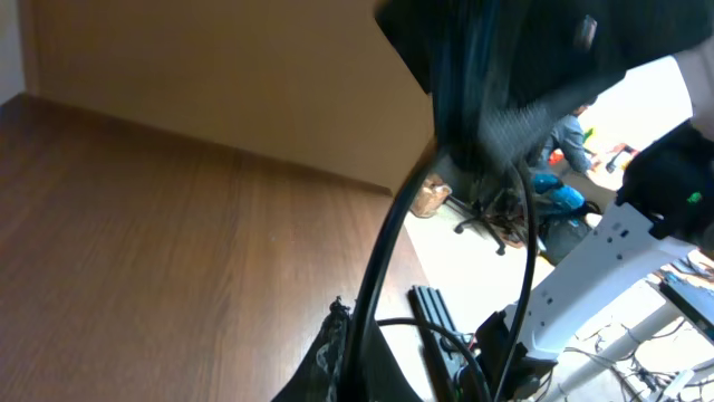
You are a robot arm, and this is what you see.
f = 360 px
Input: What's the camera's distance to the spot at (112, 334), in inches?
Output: 16.3
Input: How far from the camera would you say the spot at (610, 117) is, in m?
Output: 2.813
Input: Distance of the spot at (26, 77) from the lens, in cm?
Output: 67.7
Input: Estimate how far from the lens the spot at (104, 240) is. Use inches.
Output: 19.8
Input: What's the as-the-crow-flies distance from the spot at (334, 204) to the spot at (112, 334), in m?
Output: 0.476
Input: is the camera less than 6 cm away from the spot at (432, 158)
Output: no
